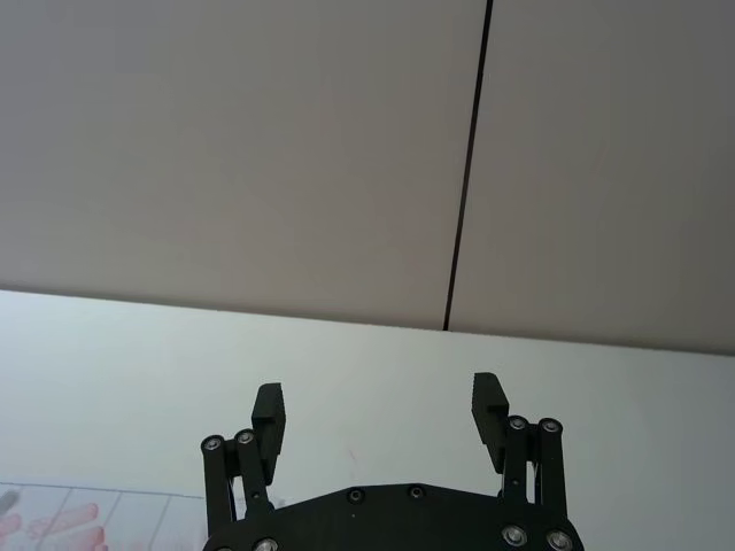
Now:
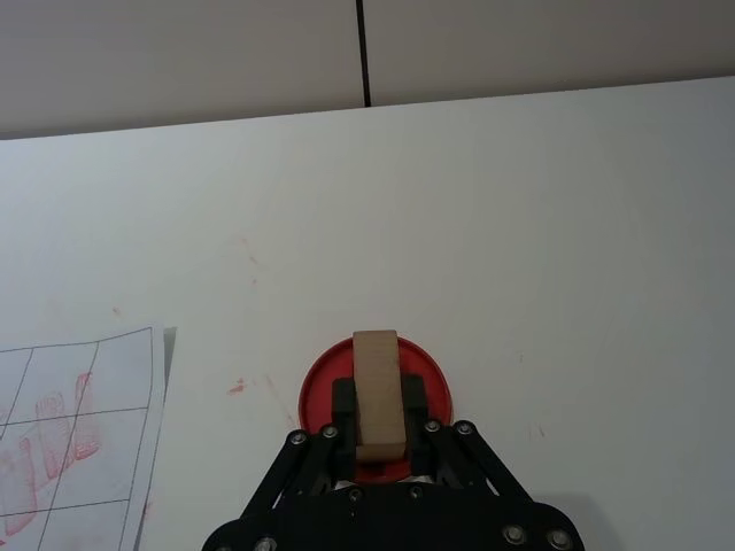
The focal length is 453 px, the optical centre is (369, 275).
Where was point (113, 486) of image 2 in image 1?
out of view
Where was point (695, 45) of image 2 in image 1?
[698, 341]
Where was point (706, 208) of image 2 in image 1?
[711, 488]
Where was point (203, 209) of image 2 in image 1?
[309, 403]
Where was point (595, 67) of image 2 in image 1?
[620, 342]
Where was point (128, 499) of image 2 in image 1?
out of view
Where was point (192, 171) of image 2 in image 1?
[303, 368]
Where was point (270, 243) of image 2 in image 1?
[358, 445]
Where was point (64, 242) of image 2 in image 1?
[200, 408]
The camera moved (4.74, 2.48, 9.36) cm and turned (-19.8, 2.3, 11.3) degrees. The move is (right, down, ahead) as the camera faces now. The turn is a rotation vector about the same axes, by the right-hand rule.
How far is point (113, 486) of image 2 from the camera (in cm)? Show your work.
In image 1: out of view, so can't triangulate
Depth by eye ≈ 19.3 cm
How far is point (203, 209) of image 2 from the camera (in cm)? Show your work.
In image 1: (309, 403)
Lens distortion: small
Corrected for the turn = (309, 403) rotated by (19.8, -2.3, -11.3) degrees = (303, 255)
Disparity in x = 303 - 203 = 100 px
Pixels from centre = 303 - 369 = -66 px
Depth = (focal length × move right - pixels from centre × move ahead) / disparity = (453 × 4.74 - (-66) × 9.36) / 100 = (2147.22 - (-617.76)) / 100 = 2764.98 / 100 = 27.6 cm
